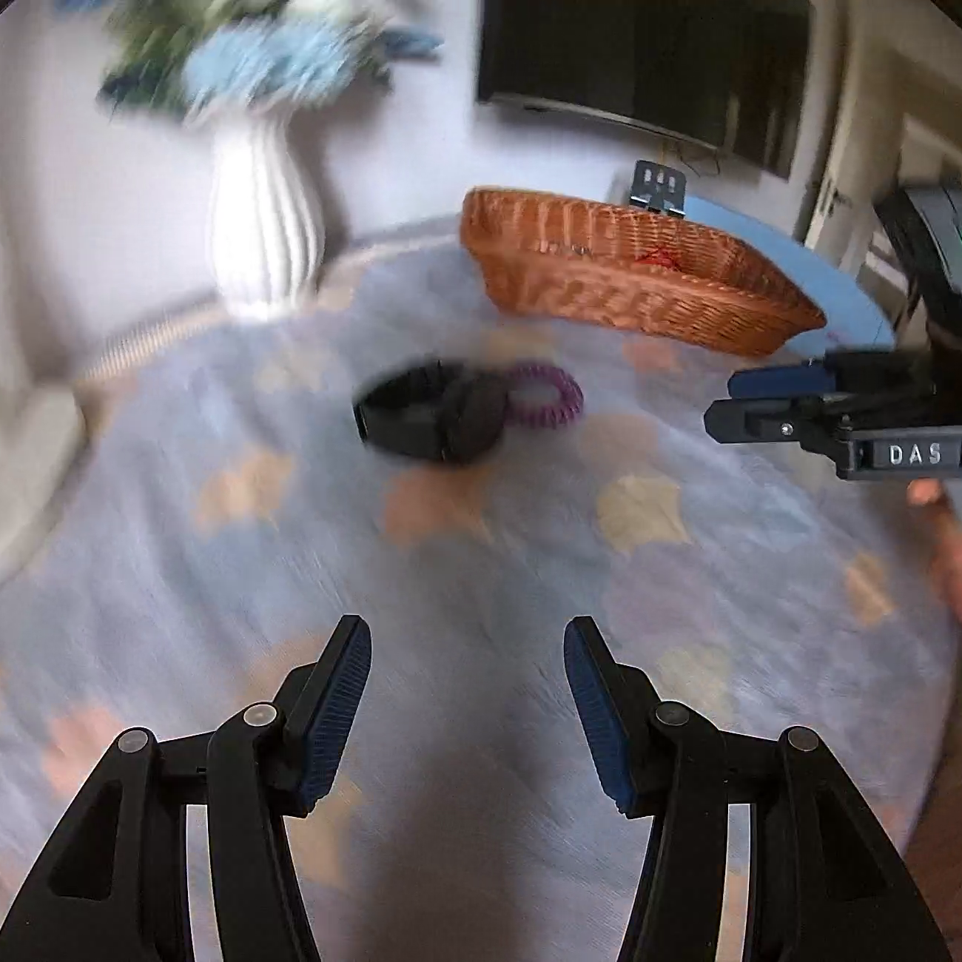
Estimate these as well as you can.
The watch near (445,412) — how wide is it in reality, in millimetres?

approx. 71 millimetres

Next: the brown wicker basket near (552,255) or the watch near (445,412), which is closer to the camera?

the watch

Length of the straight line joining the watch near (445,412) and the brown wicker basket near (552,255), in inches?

approx. 5.5 inches

